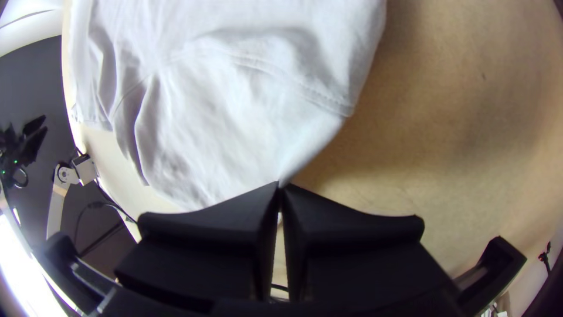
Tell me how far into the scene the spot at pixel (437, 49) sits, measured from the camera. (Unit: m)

0.067 metres

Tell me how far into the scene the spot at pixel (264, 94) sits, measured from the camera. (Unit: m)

0.104 metres

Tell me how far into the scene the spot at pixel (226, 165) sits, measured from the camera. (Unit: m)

0.131 metres

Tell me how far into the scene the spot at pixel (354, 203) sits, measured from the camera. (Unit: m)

0.113 metres

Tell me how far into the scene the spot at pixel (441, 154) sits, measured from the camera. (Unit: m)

0.083 metres

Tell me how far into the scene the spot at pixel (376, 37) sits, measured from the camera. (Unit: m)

0.075 metres

